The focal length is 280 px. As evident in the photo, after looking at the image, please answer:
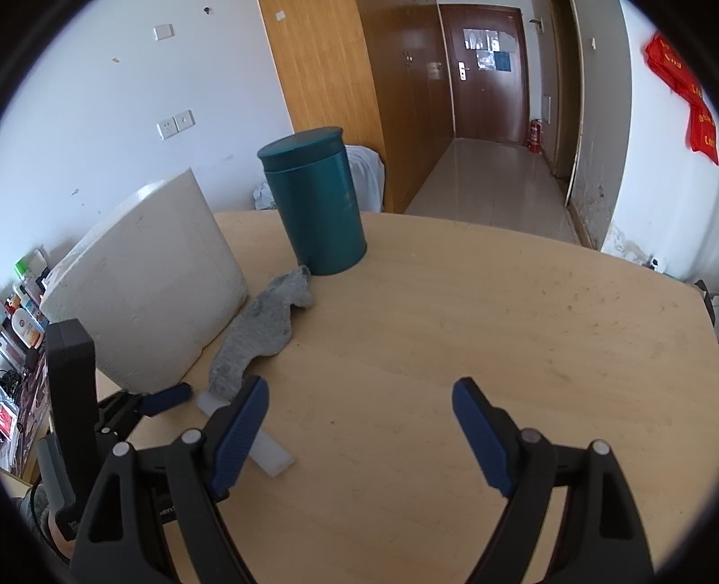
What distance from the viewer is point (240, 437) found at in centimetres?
8.0

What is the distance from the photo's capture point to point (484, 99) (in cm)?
252.2

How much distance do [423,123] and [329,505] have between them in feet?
8.08

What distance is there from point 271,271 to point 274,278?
36mm

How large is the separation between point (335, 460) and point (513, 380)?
0.468 feet

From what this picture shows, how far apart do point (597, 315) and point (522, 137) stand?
150.66 inches

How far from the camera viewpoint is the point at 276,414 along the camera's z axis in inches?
7.80

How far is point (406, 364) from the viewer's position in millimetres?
211

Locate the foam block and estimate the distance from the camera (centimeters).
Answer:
(144, 288), 18.1 centimeters

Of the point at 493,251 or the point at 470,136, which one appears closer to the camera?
the point at 493,251

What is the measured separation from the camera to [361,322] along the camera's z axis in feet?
0.81

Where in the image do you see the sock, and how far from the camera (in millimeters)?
(261, 333), 243 millimeters

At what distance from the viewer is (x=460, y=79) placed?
244.6cm

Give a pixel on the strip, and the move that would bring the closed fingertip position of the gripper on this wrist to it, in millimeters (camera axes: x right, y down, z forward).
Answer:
(270, 452), offset (-66, 70, 43)

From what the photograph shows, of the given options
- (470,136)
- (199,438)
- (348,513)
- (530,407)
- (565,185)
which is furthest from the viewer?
(470,136)

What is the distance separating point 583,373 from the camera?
166 mm

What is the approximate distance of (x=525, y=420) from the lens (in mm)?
157

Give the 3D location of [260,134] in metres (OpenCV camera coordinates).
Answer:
(-0.556, -0.955, 1.250)

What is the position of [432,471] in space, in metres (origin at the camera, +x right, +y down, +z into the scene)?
(0.047, 0.107, 0.150)

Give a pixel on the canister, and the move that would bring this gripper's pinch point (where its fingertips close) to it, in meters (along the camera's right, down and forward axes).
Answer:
(317, 202), offset (-0.042, -0.135, 0.119)

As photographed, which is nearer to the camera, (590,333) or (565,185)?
(590,333)
